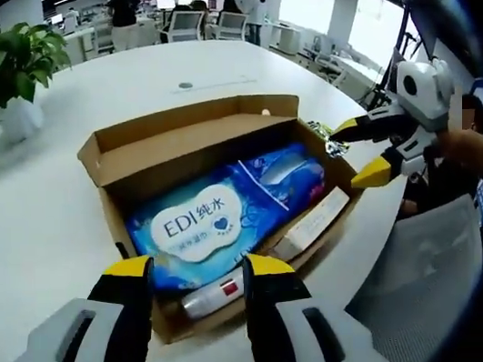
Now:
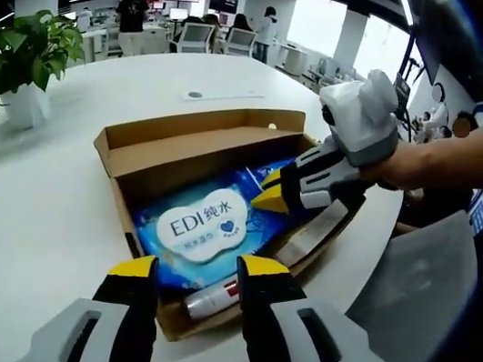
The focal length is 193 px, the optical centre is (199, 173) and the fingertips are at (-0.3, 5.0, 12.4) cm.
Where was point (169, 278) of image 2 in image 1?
[165, 280]
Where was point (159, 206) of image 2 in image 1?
[151, 208]
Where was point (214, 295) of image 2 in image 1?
[210, 294]
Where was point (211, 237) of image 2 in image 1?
[205, 236]
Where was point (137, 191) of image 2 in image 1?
[129, 194]
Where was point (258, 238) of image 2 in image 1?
[253, 234]
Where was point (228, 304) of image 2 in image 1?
[225, 303]
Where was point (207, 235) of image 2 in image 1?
[201, 234]
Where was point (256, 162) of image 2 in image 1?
[249, 153]
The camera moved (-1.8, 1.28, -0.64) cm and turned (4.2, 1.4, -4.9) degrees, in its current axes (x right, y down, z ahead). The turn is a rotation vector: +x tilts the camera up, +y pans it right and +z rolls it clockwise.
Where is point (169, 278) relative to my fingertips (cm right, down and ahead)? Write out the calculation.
Match in image 1: (165, 280)
Lens distortion: too large to triangulate
Depth by eye: about 16.4 cm
Right of the camera: about -2.9 cm
Down from the camera: about 10.2 cm
From the fingertips = (right, down, depth) - fingertips = (-2.9, 10.2, 16.4) - (-0.3, 5.0, 12.4) = (-2.6, 5.2, 4.0) cm
If I closed now, would that point be between the fingertips? no
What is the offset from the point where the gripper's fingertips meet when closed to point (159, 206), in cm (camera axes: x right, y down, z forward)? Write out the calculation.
Match in image 1: (151, 208)
Lens distortion: small
With the camera's turn undone = (151, 208) rotated by (-4.2, -1.4, 4.9) degrees = (142, 219)
Parallax in x = 142 - 159 = -17 px
Pixels from centre = 142 - 199 = -57 px
Depth = (focal length * move right - pixels from centre * move ahead) / parallax = (193 * (-1.8) - (-57) * (-0.64)) / (-17) = (-347.4 - 36.48) / (-17) = -383.88 / (-17) = 22.6 cm
Right of the camera: about -4.8 cm
Down from the camera: about 4.0 cm
From the fingertips = (right, down, depth) - fingertips = (-4.8, 4.0, 22.6) - (-0.3, 5.0, 12.4) = (-4.5, -1.0, 10.2) cm
If I closed now, would that point be between the fingertips? no
